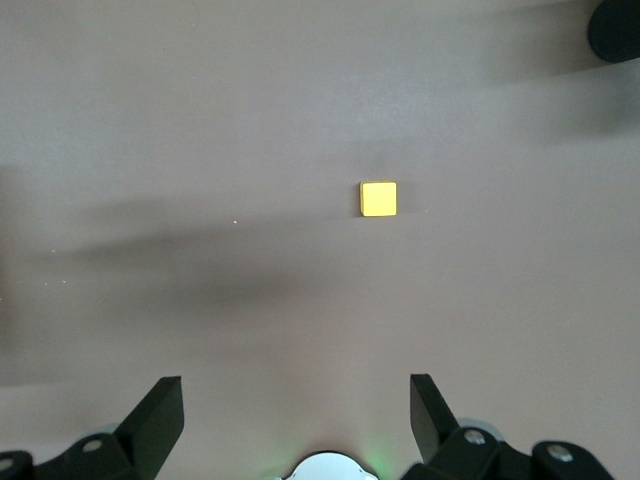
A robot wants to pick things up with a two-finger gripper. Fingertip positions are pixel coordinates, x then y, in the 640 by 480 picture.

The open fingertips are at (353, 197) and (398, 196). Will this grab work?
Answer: Yes

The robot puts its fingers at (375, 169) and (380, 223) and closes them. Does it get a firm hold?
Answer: Yes

